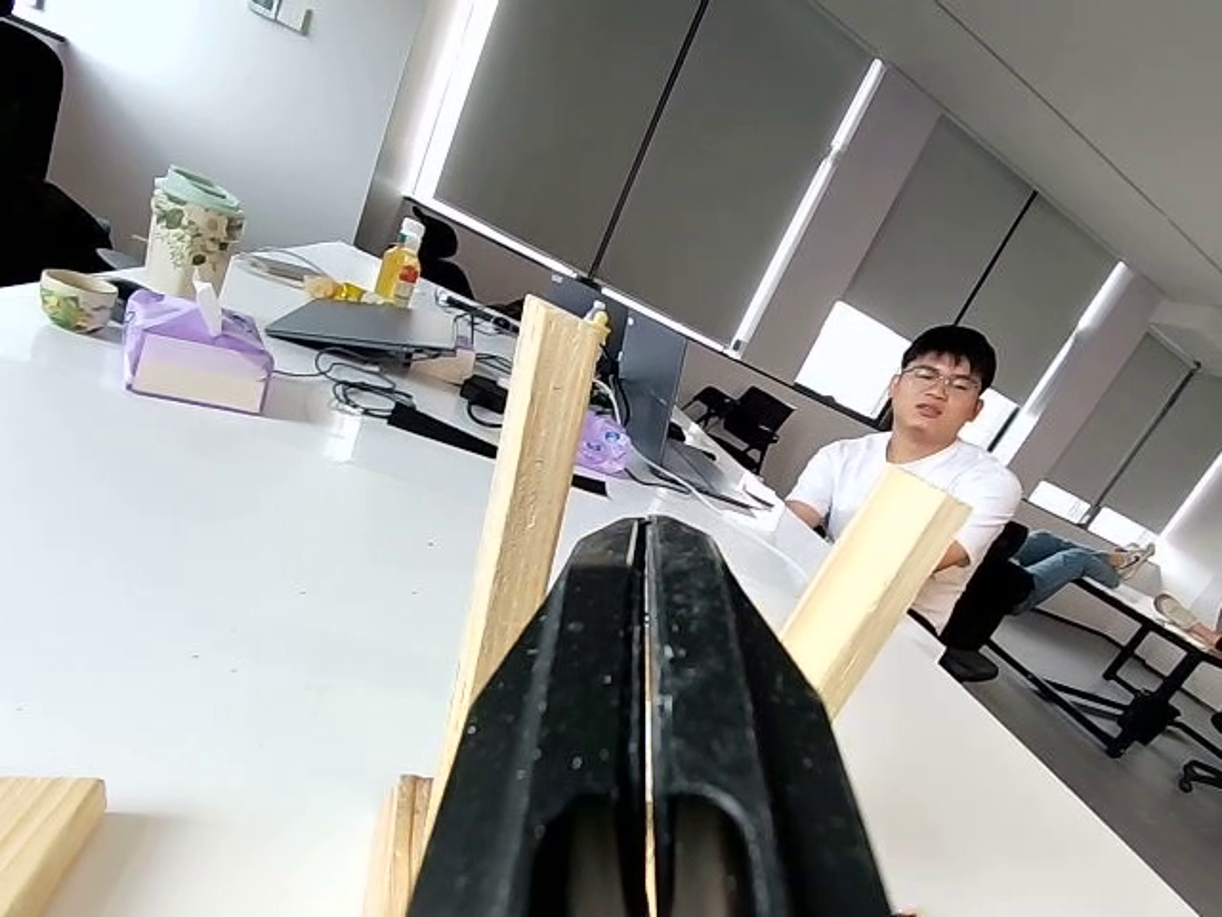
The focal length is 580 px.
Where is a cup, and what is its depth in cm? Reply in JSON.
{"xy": [79, 300], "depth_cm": 51.5}
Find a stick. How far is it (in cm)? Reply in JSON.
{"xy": [902, 533], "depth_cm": 22.6}
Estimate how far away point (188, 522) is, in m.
0.368
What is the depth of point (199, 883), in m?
0.201
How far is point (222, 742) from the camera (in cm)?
25.1
